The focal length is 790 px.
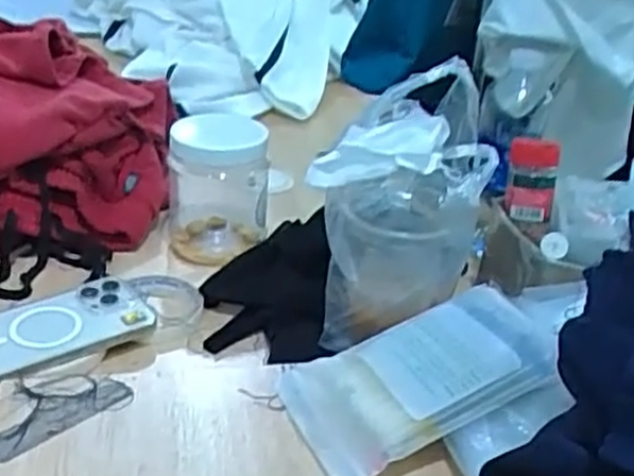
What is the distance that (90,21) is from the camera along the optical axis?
1381mm

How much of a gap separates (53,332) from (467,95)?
0.364m

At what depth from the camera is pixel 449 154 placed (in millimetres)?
592

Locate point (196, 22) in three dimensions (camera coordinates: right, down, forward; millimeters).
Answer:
(-184, -329, 1210)

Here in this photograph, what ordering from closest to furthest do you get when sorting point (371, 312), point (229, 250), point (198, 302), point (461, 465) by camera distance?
point (461, 465)
point (371, 312)
point (198, 302)
point (229, 250)

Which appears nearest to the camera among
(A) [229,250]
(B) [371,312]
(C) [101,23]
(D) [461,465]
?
(D) [461,465]

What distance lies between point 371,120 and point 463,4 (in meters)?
0.346

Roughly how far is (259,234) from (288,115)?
0.380m

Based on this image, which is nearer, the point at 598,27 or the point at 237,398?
the point at 237,398

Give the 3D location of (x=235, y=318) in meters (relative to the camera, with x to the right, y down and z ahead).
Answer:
(-0.070, 0.069, 0.681)

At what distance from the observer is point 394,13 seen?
0.837 metres

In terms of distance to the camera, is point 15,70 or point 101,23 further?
point 101,23

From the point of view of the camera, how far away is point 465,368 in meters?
0.507

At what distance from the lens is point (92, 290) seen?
65.9cm

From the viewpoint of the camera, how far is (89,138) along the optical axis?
770mm

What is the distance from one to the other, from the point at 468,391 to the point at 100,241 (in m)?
0.413

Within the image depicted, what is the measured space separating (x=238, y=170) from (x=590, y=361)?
16.04 inches

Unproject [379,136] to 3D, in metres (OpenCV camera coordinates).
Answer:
(0.045, -0.073, 0.567)

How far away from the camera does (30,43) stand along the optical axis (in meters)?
0.752

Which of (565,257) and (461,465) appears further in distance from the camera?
(565,257)

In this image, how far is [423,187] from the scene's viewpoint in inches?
22.74

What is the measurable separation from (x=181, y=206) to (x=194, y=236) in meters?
0.052

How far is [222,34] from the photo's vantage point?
120.8 cm
